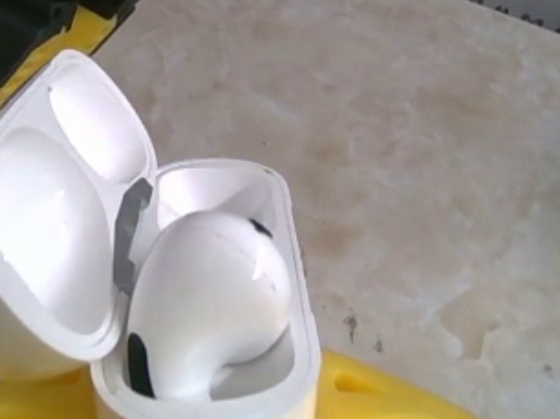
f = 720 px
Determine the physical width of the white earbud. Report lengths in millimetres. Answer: 15
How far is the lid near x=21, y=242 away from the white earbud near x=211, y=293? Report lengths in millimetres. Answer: 17
